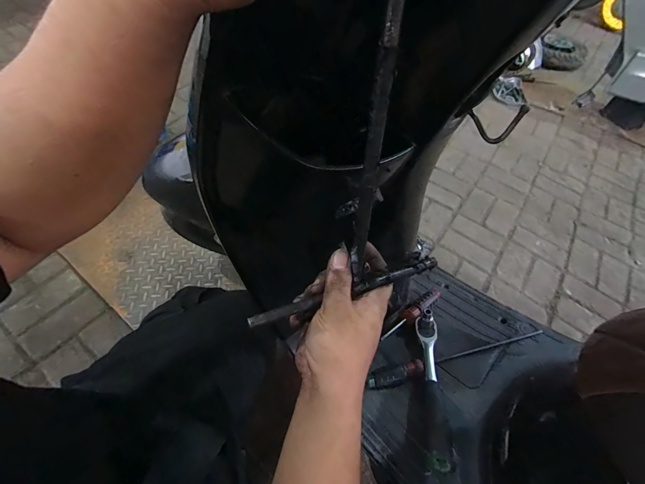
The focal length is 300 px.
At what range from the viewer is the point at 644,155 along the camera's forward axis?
1.585m

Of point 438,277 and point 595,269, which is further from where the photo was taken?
point 595,269

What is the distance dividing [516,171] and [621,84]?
73.1 centimetres

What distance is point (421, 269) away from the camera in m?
0.310

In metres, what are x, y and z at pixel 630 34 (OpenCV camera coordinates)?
(1.376, -0.928, 1.355)

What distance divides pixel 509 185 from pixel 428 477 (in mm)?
1315

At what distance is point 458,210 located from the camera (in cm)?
127.0

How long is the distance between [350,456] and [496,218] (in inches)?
48.84

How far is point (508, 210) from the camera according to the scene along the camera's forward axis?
4.189 feet

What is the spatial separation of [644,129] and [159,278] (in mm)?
2500

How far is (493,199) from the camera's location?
130.0 centimetres

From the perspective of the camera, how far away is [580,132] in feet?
5.446

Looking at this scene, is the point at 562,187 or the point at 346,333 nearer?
the point at 346,333

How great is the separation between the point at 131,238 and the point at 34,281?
0.278m

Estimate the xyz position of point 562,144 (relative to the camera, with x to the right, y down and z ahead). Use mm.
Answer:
(1253, -507, 1586)

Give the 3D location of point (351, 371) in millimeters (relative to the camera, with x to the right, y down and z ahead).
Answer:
(24, 107, 250)

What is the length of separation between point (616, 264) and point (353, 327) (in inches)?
55.03

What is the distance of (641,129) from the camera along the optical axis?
1.672 m

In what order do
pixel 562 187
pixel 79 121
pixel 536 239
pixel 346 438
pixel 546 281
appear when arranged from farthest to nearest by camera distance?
pixel 562 187, pixel 536 239, pixel 546 281, pixel 346 438, pixel 79 121

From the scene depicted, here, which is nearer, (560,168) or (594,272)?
(594,272)

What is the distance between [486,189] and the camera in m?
1.335

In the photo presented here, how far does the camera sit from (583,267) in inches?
44.17

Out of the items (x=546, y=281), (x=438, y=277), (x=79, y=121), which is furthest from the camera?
(x=546, y=281)
